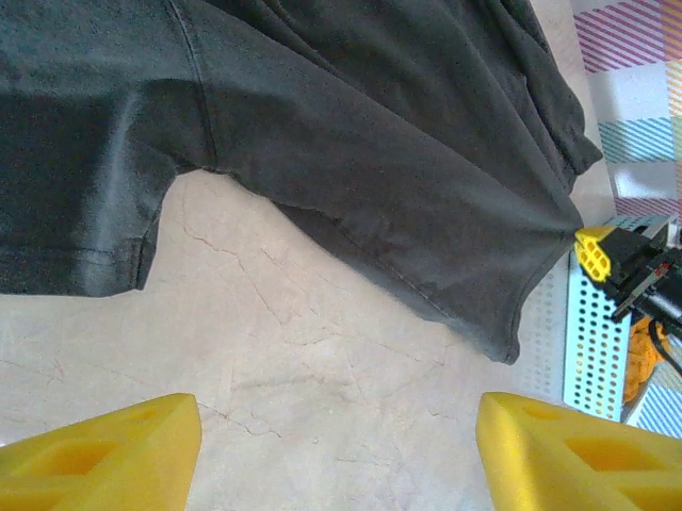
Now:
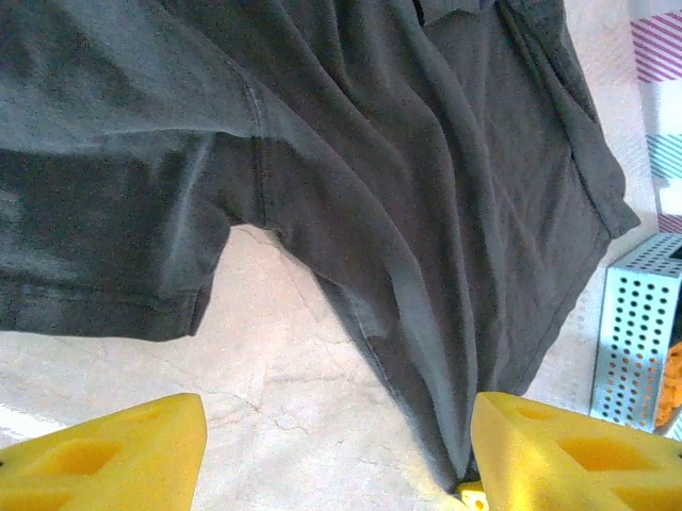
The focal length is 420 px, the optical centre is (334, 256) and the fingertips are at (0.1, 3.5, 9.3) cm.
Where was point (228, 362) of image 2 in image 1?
[192, 370]
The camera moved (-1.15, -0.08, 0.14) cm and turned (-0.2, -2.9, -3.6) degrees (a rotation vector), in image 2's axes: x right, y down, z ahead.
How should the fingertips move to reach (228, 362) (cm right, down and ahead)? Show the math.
Same point in image 1: (192, 370)
Lens distortion: small
With the camera's turn undone = (192, 370) rotated by (0.2, 2.9, 3.6) degrees = (209, 358)
Disparity in x = 209 − 228 = -19 px
Pixels from centre = 209 − 334 = -125 px
Depth = (focal length × move right − pixels from centre × move ahead) / disparity = (420 × (-1.15) − (-125) × 0.14) / (-19) = (-483 − (-17.5)) / (-19) = -465.5 / (-19) = 24.5 cm
Right of the camera = (x − centre x) × depth / focal length = (228 − 334) × 24.5 / 420 = -6.2 cm
Down from the camera = (y − centre y) × depth / focal length = (362 − 256) × 24.5 / 420 = 6.2 cm
Offset = (right, down, depth) − fingertips = (-6.2, 6.2, 24.5) − (0.1, 3.5, 9.3) = (-6.3, 2.7, 15.2) cm
Is that point where the fingertips would close? no
